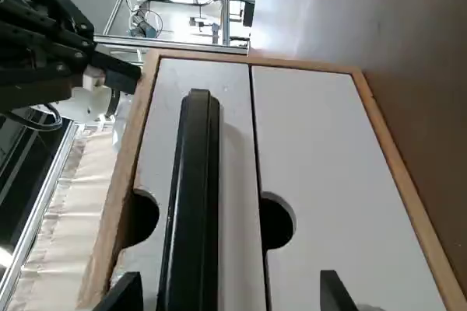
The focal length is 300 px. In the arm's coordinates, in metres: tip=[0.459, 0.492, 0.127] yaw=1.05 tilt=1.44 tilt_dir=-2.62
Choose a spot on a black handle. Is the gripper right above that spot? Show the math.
Black handle: pixel (186, 220)
Going straight down, the gripper lands at: (465, 272)
Offset right in the picture ≈ 0.016 m, after correcting for the viewing angle (in raw pixels, the point is left of the landing spot)
Offset up in the picture ≈ 0.022 m
Picture right, in the arm's axes = (cos(yaw), sin(yaw)) = (cos(1.05), sin(1.05)) = (0.498, 0.867)
Picture up, in the arm's axes = (-sin(yaw), cos(yaw)) = (-0.867, 0.498)
Move = offset right × picture right + offset up × picture up = 0.016 × (0.498, 0.867) + 0.022 × (-0.867, 0.498) = (-0.011, 0.025) m
Goal = tip + move = (0.459, 0.492) + (-0.011, 0.025) = (0.448, 0.517) m
Distance to move = √((-0.011)² + 0.025²) = 0.027 m
Lined up (within 0.02 m)? 0.027 ≥ 0.02, so no
